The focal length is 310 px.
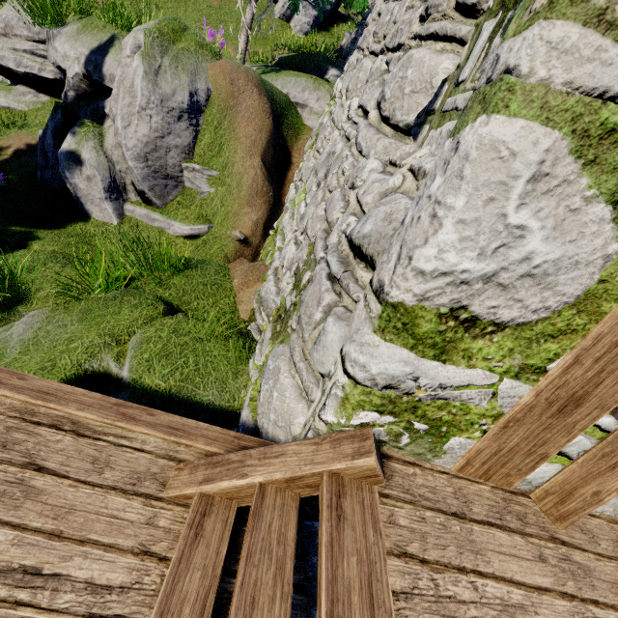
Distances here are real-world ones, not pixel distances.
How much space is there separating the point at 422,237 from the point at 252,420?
211cm

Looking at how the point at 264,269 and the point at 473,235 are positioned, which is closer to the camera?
the point at 473,235

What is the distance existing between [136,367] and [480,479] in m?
3.03

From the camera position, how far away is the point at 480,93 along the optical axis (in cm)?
112

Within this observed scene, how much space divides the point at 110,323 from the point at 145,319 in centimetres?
34

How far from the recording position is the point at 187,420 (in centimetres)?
201

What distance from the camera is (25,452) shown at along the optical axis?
1586 millimetres

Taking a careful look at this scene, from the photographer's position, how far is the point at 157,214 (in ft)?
18.5

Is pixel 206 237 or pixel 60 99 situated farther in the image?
pixel 60 99

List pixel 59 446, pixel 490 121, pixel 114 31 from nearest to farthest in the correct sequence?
1. pixel 490 121
2. pixel 59 446
3. pixel 114 31

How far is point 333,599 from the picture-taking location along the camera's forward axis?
3.49ft

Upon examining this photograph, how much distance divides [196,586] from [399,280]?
155 centimetres

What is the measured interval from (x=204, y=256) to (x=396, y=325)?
4800mm

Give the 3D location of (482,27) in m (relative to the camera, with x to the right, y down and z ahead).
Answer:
(1.11, -1.81, 1.99)

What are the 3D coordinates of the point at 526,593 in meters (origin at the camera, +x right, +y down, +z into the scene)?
(0.95, 1.24, 1.35)

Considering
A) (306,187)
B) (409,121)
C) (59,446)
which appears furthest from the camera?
(306,187)

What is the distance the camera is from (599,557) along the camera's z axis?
64.9 inches

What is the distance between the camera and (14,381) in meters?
1.82

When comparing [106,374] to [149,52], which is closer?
[106,374]

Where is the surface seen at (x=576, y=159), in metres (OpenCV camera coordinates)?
(0.84, -0.47, 0.97)

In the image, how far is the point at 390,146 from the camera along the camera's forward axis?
2568mm

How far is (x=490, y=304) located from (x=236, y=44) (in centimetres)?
1786

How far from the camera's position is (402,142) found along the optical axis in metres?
2.54
